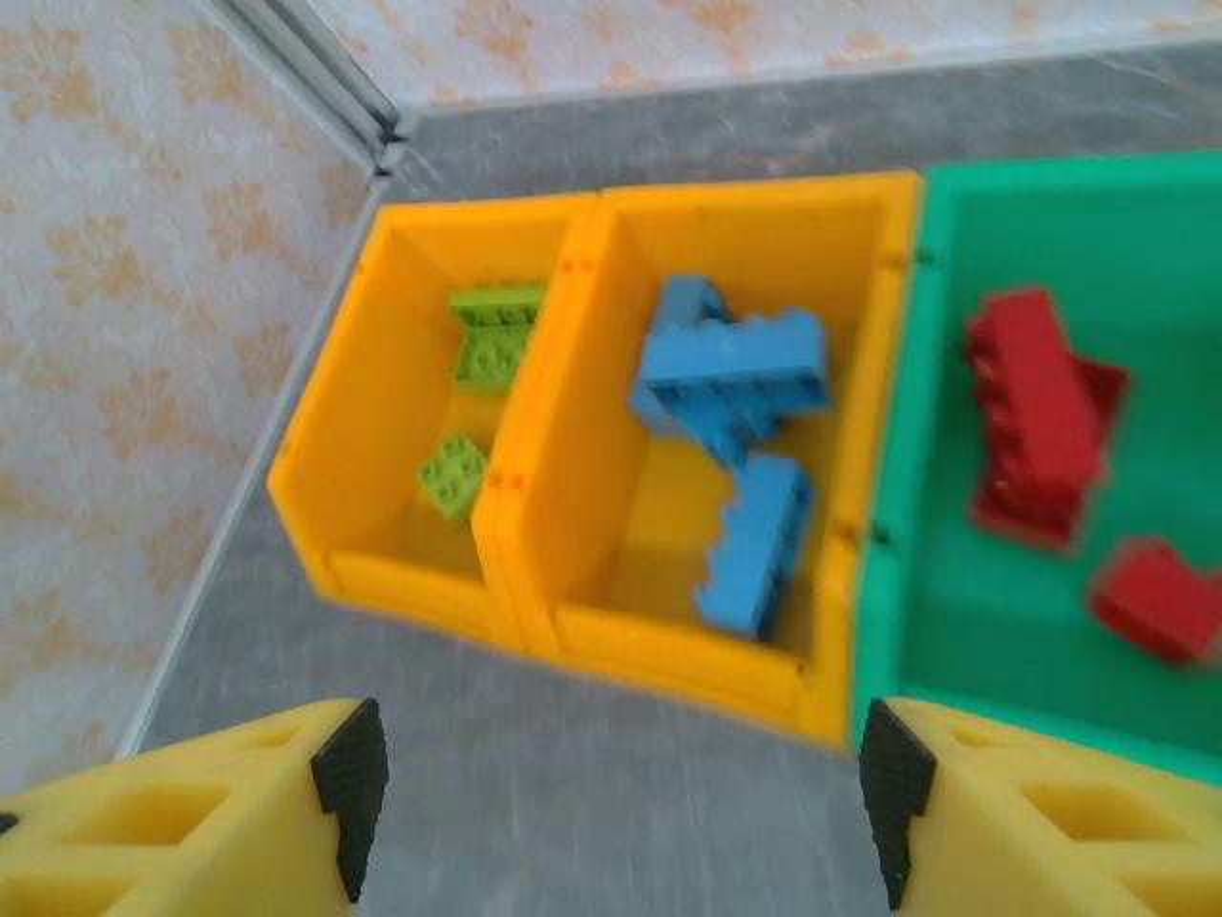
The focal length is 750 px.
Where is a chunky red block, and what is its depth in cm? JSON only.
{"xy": [1148, 593], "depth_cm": 21.1}
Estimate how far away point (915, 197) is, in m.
0.237
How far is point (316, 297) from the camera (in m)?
0.551
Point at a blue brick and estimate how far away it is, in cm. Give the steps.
Location: (766, 524)
Edges: (729, 629), (786, 459)
Apparent size = √((786 - 729)² + (629 - 459)²) = 179 px
Physical size ≈ 6.4 cm
Depth = focal length · physical size / apparent size = 750 · 6.4 / 179 = 26.8 cm
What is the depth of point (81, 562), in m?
0.439
